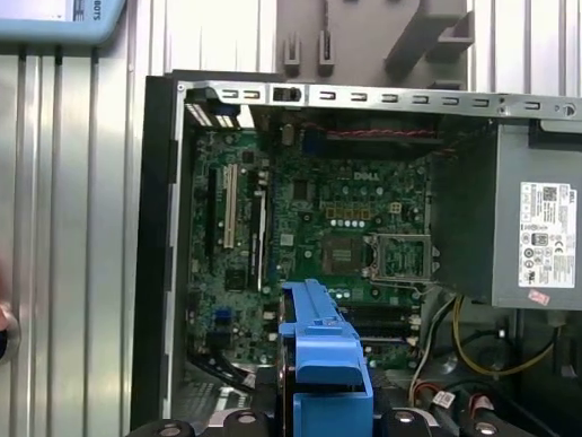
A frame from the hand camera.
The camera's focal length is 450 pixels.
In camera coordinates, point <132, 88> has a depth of 0.491 metres.
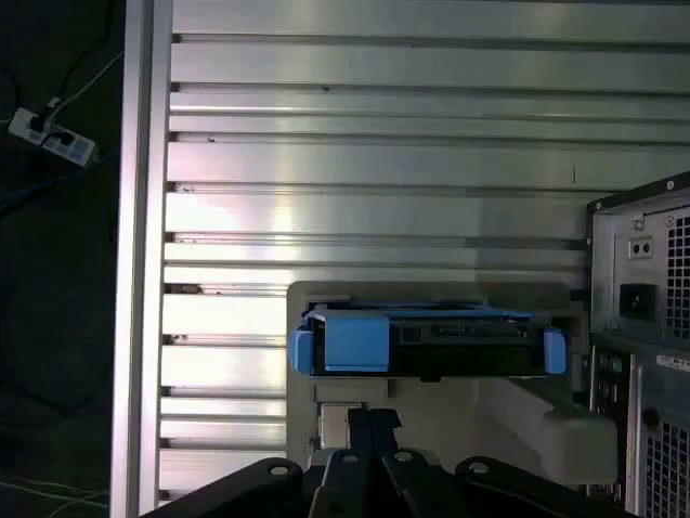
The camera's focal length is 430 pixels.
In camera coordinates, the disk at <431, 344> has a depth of 0.179 metres.
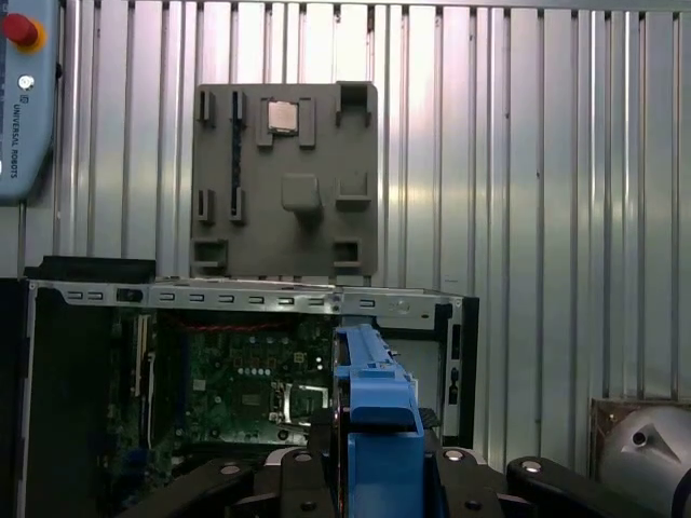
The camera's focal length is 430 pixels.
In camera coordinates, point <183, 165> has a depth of 0.493 metres.
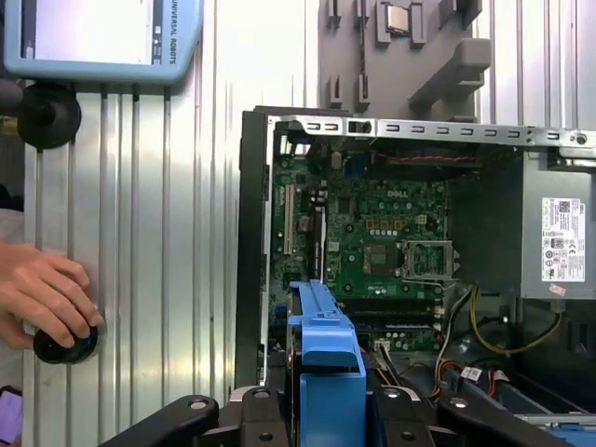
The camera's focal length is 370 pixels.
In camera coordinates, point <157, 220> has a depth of 0.475 metres.
